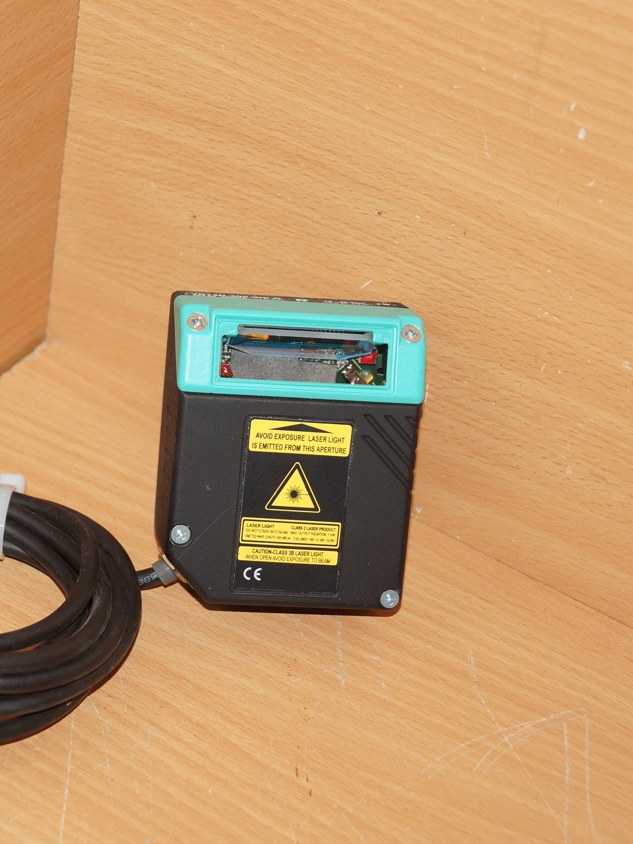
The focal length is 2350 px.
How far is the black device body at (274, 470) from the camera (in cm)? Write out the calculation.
Edges: (289, 296), (289, 607)
Physical size ≈ 8.3 cm
Apparent size = 607 - 296 = 311 px
Distance from the camera = focal length × physical size / apparent size = 2350 × 8.3 / 311 = 62.7 cm
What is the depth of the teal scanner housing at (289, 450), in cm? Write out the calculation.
Edges: (289, 296), (289, 606)
Physical size ≈ 8.3 cm
Apparent size = 606 - 296 = 310 px
Distance from the camera = focal length × physical size / apparent size = 2350 × 8.3 / 310 = 62.9 cm
